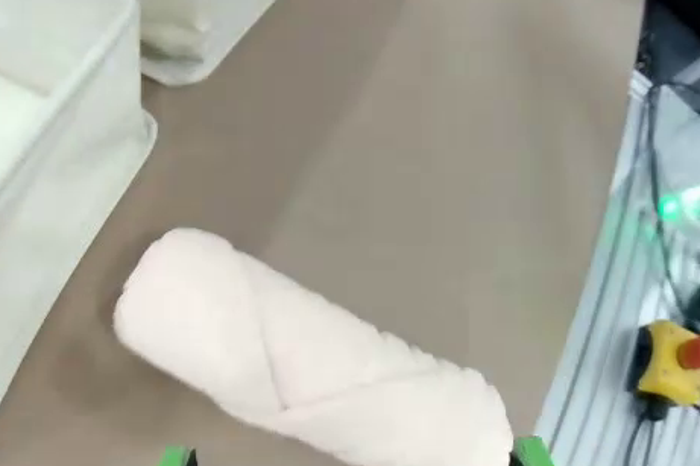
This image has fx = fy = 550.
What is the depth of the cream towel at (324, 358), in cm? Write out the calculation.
True span ≈ 7.1 cm
Opposite edges: (284, 435), (349, 312)
Apparent span = sqrt((349 - 284)^2 + (435 - 312)^2) = 139 px
Distance from the camera = focal length * true span / apparent span = 550 * 7.1 / 139 = 28.1 cm
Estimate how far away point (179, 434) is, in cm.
29.8
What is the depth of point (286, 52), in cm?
36.1
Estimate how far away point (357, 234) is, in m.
0.343
